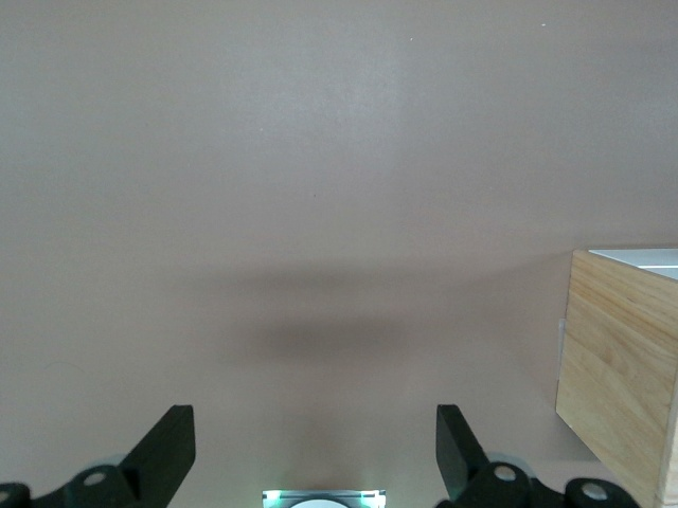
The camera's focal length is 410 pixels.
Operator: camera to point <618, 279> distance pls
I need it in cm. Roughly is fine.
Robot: 49 centimeters
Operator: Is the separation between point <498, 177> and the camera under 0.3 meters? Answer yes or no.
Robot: No
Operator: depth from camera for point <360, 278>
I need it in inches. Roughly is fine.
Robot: 23 inches
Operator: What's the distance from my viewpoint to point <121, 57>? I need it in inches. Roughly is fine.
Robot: 20 inches
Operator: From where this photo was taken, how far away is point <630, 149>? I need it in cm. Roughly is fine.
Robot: 54 centimeters
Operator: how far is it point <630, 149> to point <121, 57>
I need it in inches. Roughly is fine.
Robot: 26 inches
